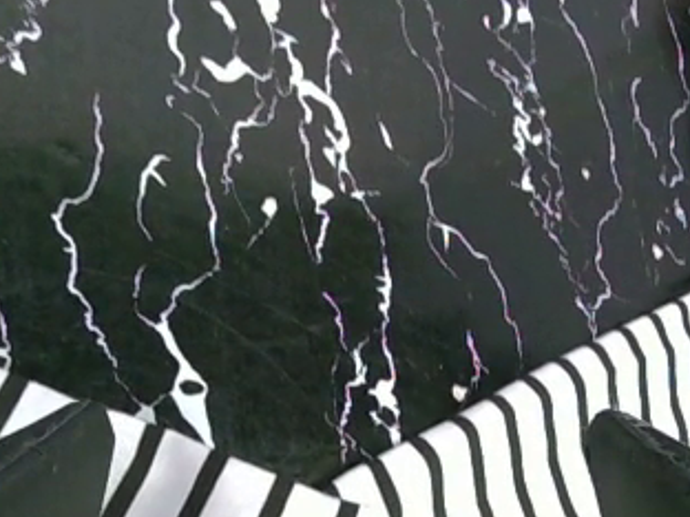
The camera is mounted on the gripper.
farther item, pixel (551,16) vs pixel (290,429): pixel (551,16)
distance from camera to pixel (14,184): 237 mm
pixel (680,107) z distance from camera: 421 mm
